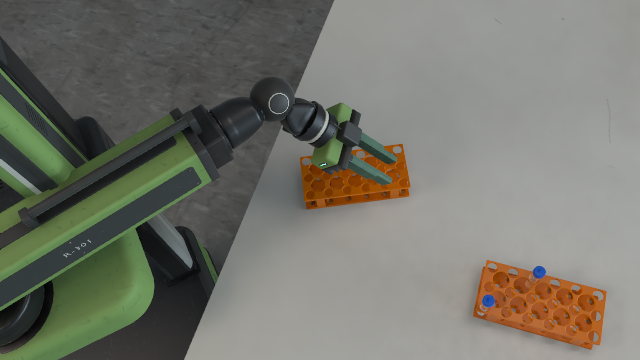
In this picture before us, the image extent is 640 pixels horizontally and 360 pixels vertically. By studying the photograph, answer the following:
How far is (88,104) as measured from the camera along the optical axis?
2.269 metres

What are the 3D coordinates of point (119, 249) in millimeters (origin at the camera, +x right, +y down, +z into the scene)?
(-333, 115, 1000)

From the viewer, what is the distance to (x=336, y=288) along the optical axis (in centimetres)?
112.7

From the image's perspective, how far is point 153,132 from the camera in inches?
35.72

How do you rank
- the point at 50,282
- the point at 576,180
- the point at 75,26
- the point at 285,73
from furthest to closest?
the point at 75,26
the point at 285,73
the point at 576,180
the point at 50,282

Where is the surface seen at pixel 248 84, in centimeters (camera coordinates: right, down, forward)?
(-26.7, -35.7, 224.8)

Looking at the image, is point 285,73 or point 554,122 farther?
point 285,73

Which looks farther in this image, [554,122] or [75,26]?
[75,26]

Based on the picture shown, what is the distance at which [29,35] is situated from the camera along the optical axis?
2.438 m

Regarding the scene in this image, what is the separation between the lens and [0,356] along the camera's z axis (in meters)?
0.940

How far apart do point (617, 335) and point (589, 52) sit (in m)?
0.605

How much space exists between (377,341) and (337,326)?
7.7 cm

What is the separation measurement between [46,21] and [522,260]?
2162 mm

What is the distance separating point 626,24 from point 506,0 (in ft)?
0.860

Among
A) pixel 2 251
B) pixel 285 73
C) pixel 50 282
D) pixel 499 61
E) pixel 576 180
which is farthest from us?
pixel 285 73

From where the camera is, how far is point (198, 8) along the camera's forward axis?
242.6cm

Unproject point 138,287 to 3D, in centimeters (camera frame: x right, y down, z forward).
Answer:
(-29.5, 17.5, 98.0)

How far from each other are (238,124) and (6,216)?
359mm

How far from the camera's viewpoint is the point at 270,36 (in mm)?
2336

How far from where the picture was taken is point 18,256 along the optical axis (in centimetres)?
83.9

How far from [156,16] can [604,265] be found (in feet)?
6.400

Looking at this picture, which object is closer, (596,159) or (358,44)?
(596,159)

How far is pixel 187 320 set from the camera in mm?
1612
